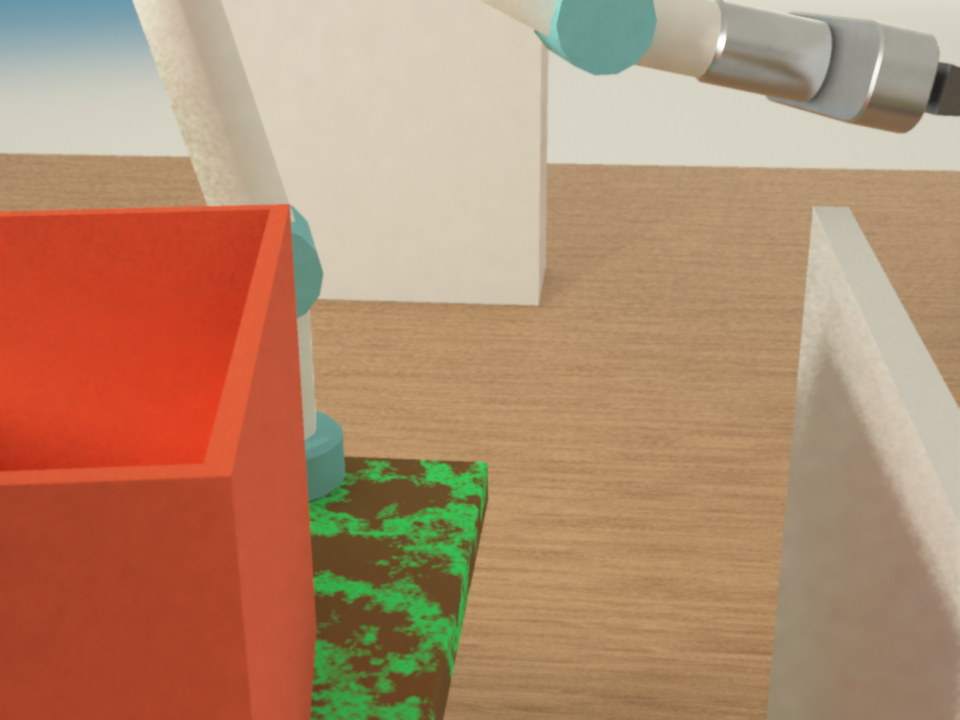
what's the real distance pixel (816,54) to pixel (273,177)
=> About 31.7 centimeters
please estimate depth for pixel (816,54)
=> About 76.8 centimeters
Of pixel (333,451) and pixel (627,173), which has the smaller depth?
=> Pixel (333,451)
